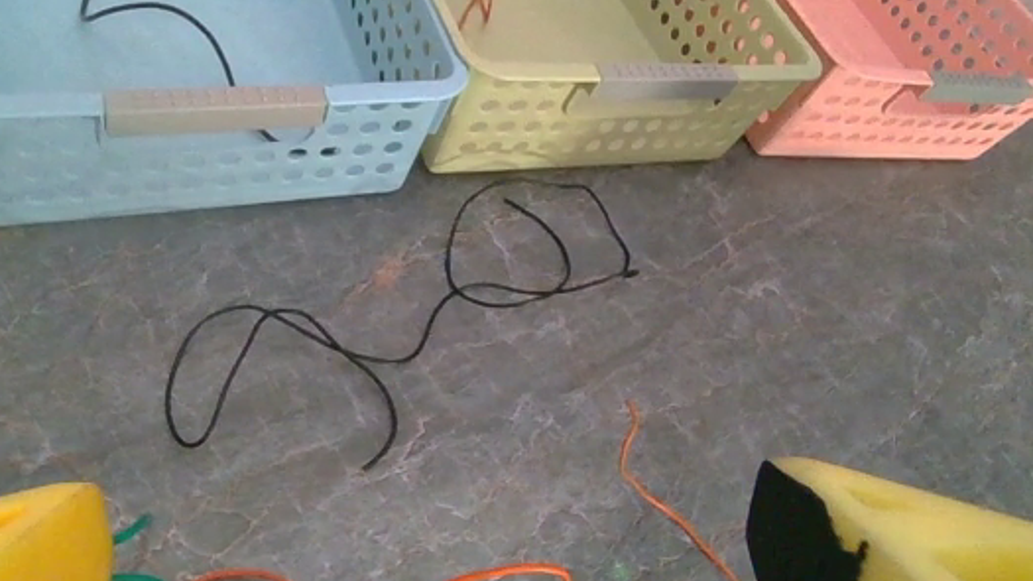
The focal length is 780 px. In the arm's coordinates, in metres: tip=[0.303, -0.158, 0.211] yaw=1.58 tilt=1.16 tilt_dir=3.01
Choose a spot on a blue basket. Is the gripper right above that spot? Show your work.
Blue basket: at (189, 154)
Where the gripper would land: below the picture
Error right in the picture ≈ -0.054 m
Error up in the picture ≈ 0.182 m
Picture right, in the arm's axes = (cos(yaw), sin(yaw)) = (cos(1.58), sin(1.58)) = (-0.009, 1.000)
Picture up, in the arm's axes = (-sin(yaw), cos(yaw)) = (-1.000, -0.009)
Move = error right × picture right + error up × picture up = -0.054 × (-0.009, 1.000) + 0.182 × (-1.000, -0.009) = (-0.182, -0.056) m
Target = tip + move = (0.303, -0.158) + (-0.182, -0.056) = (0.121, -0.214) m
Length of the move = √((-0.182)² + (-0.056)²) = 0.190 m
Lined up (within 0.02 m)? 0.190 ≥ 0.02, so no
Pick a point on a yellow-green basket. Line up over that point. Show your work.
Yellow-green basket: at (664, 115)
Where the gripper would land: below the picture
Error right in the picture ≈ 0.168 m
Error up in the picture ≈ 0.258 m
Picture right, in the arm's axes = (cos(yaw), sin(yaw)) = (cos(1.58), sin(1.58)) = (-0.009, 1.000)
Picture up, in the arm's axes = (-sin(yaw), cos(yaw)) = (-1.000, -0.009)
Move = error right × picture right + error up × picture up = 0.168 × (-0.009, 1.000) + 0.258 × (-1.000, -0.009) = (-0.260, 0.166) m
Target = tip + move = (0.303, -0.158) + (-0.260, 0.166) = (0.043, 0.008) m
Length of the move = √((-0.260)² + 0.166²) = 0.308 m
Lined up before moving (within 0.02 m)? 0.308 ≥ 0.02, so no
